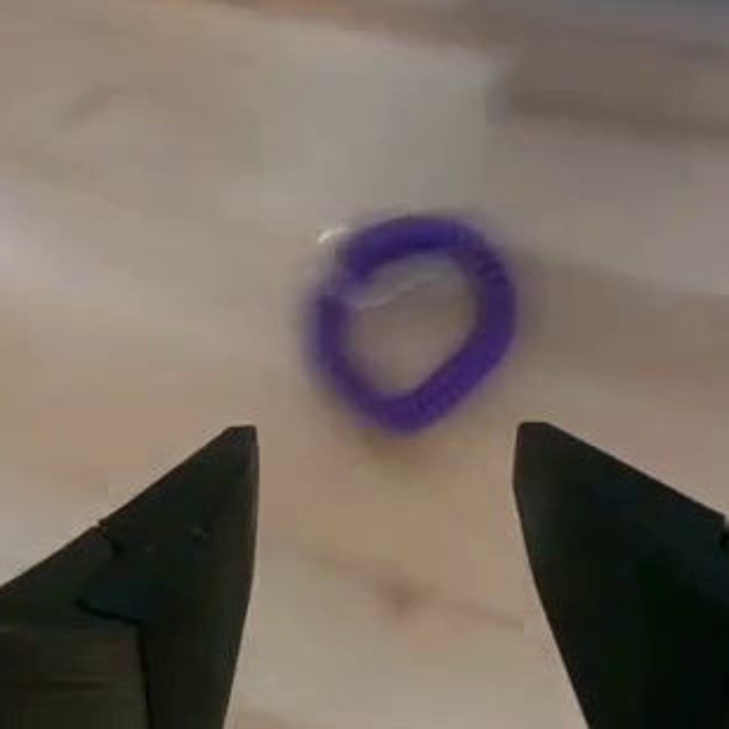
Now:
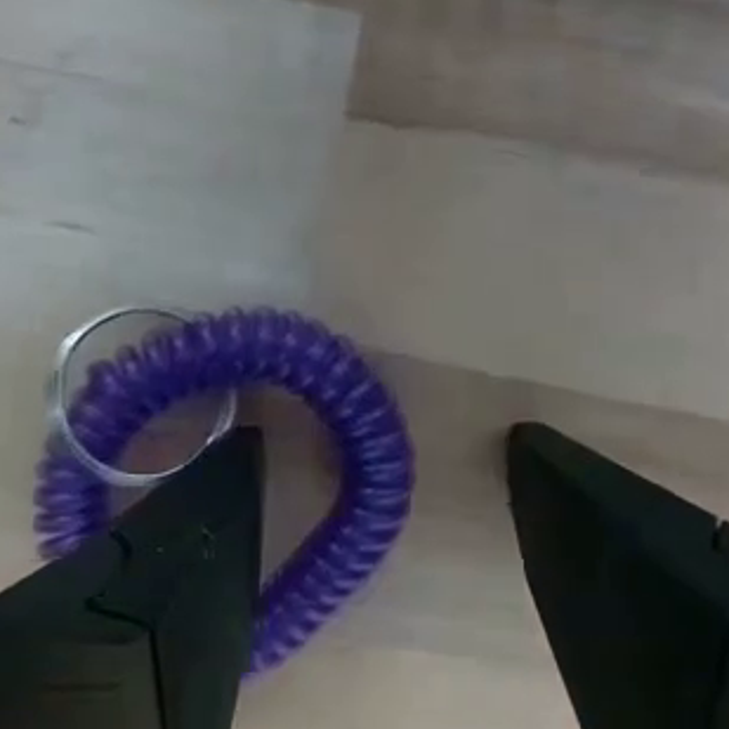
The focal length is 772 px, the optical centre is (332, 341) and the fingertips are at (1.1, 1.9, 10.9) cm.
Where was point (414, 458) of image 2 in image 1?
[520, 308]
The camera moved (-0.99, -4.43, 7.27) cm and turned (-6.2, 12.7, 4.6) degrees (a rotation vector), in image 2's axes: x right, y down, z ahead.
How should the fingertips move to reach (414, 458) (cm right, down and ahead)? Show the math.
Same point in image 1: (520, 308)
Lens distortion: small
Corrected for the turn = (520, 308) rotated by (6.2, -12.7, -4.6) degrees = (340, 217)
Shift in y = 217 - 458 = -241 px
Pixels from centre = 217 - 341 = -124 px
Depth = (focal length * move down - pixels from centre * move ahead) / shift = (772 * (-4.43) - (-124) * 7.27) / (-241) = (-3419.96 - (-901.48)) / (-241) = -2518.48 / (-241) = 10.5 cm
Right of the camera = (x - centre x) * depth / focal length = (414 - 332) * 10.5 / 772 = 1.1 cm
Down from the camera = (y - centre y) * depth / focal length = (458 - 341) * 10.5 / 772 = 1.6 cm
Offset = (right, down, depth) - fingertips = (1.1, 1.6, 10.5) - (1.1, 1.9, 10.9) = (0.0, -0.3, -0.4) cm
Between the fingers? yes
